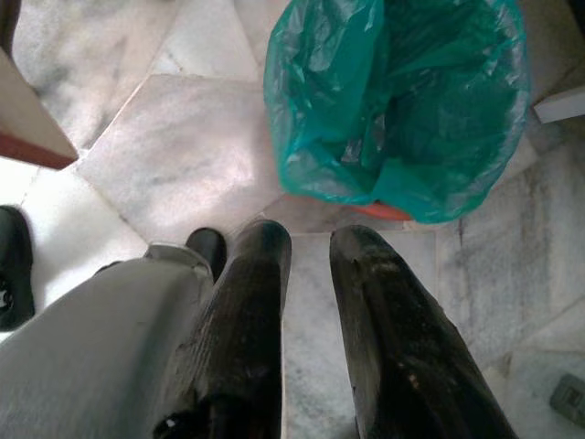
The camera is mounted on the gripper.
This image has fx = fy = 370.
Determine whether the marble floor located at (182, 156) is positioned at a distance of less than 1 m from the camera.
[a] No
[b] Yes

b

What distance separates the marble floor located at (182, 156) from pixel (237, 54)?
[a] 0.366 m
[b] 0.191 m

b

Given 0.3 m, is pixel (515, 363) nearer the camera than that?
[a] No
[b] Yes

a

